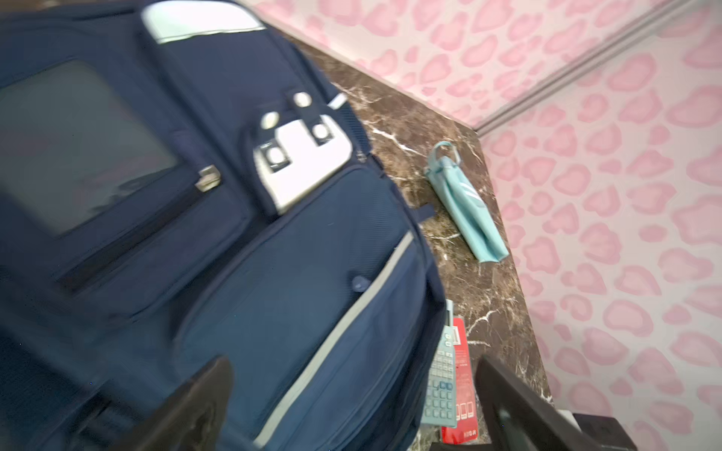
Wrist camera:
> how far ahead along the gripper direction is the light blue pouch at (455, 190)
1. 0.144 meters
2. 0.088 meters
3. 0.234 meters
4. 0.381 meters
4
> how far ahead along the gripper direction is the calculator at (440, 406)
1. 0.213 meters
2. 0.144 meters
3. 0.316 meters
2
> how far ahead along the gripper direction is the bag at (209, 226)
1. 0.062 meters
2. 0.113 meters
2
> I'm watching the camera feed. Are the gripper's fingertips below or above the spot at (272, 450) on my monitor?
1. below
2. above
2
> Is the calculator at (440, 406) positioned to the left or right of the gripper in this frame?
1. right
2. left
1
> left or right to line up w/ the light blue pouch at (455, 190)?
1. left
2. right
2
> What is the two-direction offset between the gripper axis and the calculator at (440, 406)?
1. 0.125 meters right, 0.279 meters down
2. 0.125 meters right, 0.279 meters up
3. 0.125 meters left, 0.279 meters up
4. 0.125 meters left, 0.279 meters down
1
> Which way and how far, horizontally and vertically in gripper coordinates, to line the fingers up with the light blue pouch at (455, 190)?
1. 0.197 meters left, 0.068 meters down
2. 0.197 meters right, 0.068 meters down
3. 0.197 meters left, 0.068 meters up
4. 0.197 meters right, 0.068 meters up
2
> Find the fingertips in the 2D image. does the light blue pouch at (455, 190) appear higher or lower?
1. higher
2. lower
1
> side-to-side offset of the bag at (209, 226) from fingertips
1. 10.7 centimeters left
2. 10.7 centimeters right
1
